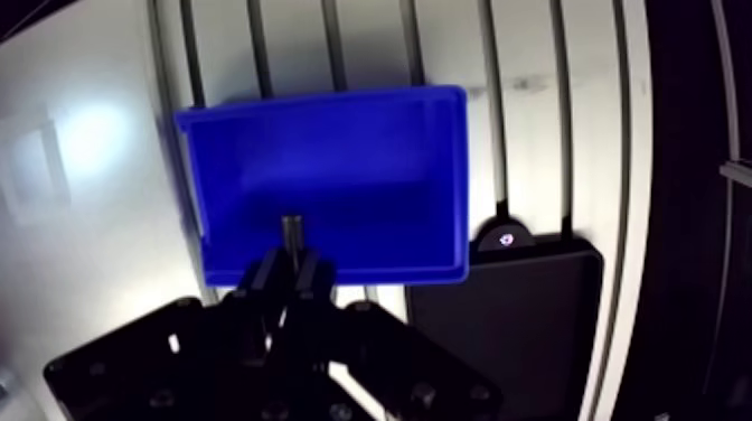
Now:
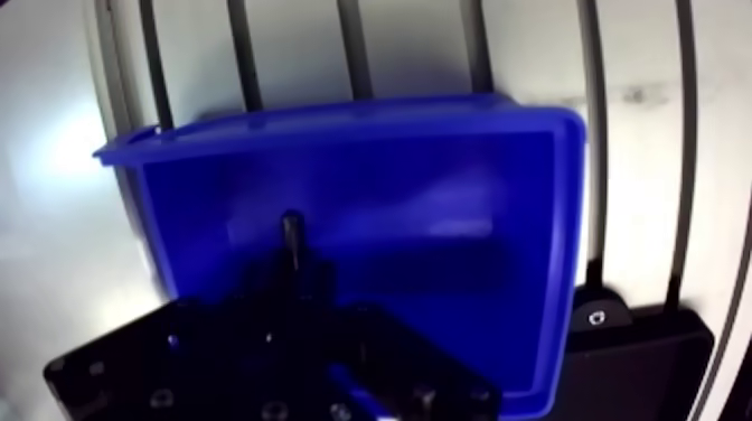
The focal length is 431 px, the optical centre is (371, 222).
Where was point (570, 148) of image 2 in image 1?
[458, 106]
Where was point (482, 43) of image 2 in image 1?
[418, 53]
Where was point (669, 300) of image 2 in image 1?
[564, 231]
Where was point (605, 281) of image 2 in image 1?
[511, 214]
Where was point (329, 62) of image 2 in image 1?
[318, 65]
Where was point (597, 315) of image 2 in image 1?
[506, 237]
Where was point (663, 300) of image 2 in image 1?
[559, 230]
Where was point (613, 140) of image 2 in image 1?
[507, 113]
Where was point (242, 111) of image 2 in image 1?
[257, 96]
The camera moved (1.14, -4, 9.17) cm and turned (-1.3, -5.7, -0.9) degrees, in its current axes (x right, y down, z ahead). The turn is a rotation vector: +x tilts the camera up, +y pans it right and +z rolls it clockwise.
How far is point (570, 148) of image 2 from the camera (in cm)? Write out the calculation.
In image 1: (458, 106)
Lens distortion: too large to triangulate
Depth by eye ≈ 10.0 cm
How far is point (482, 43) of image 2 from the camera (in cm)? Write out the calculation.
In image 1: (418, 53)
Lens distortion: too large to triangulate
Depth by eye ≈ 16.3 cm
